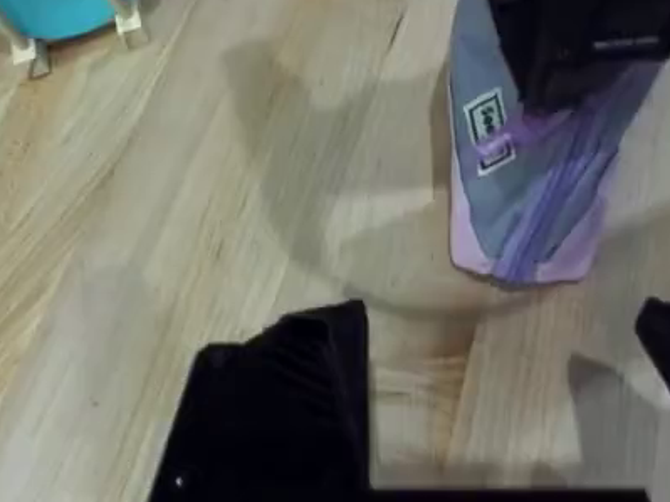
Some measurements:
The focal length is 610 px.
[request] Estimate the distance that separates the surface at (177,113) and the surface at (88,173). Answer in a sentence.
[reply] Going straight from the surface at (177,113) to the surface at (88,173) covers 6.4 centimeters.
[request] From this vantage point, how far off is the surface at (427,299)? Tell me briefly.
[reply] The camera depth at the surface at (427,299) is 31.3 centimeters.
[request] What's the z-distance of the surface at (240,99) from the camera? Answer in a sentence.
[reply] The distance between the lens and the surface at (240,99) is 37.9 centimeters.
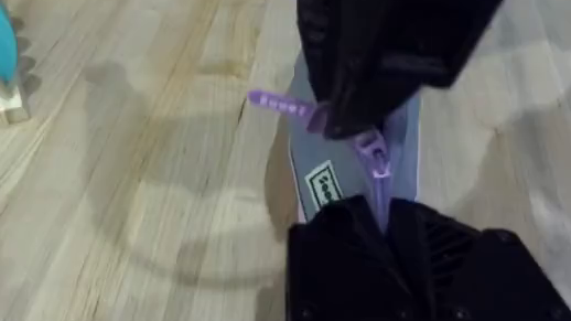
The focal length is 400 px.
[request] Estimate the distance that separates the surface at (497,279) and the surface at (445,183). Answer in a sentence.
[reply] Going straight from the surface at (497,279) to the surface at (445,183) covers 17.9 centimeters.
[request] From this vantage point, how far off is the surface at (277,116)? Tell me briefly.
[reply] The camera depth at the surface at (277,116) is 32.3 centimeters.
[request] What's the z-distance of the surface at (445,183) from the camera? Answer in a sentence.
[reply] The distance between the lens and the surface at (445,183) is 30.4 centimeters.
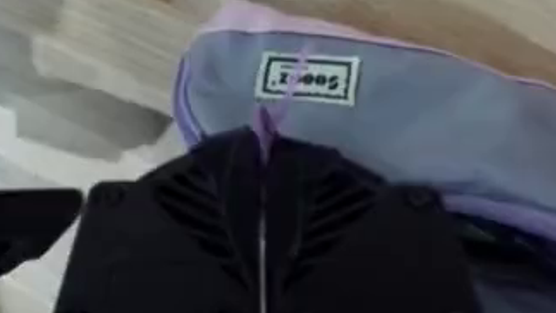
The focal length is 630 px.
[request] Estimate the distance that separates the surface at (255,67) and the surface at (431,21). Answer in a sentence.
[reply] Going straight from the surface at (255,67) to the surface at (431,21) covers 8.5 centimeters.
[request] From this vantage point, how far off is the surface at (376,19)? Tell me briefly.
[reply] The camera depth at the surface at (376,19) is 28.4 centimeters.
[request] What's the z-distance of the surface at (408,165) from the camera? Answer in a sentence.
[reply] The distance between the lens and the surface at (408,165) is 23.1 centimeters.
